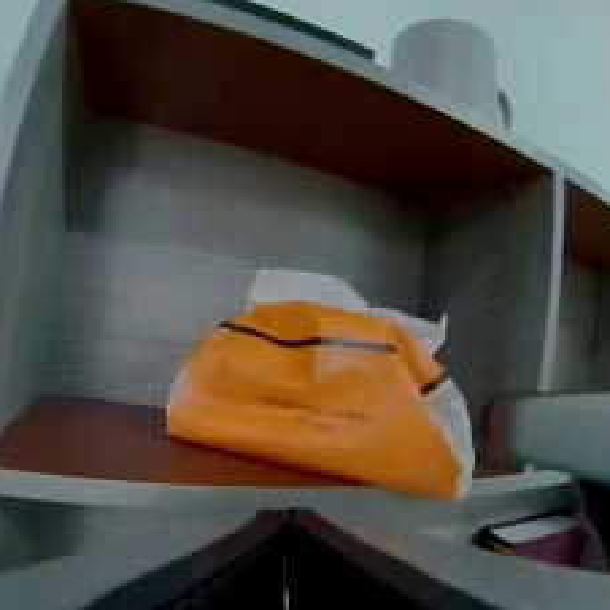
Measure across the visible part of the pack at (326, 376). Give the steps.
True size ~ 14.7 cm
Edge pixels: (198, 344), (465, 411)
Size in pixels = sqrt((465 - 198)**2 + (411 - 344)**2) = 275 px
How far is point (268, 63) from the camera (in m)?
0.187
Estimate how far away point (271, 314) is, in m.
0.219
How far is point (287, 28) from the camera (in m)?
0.171
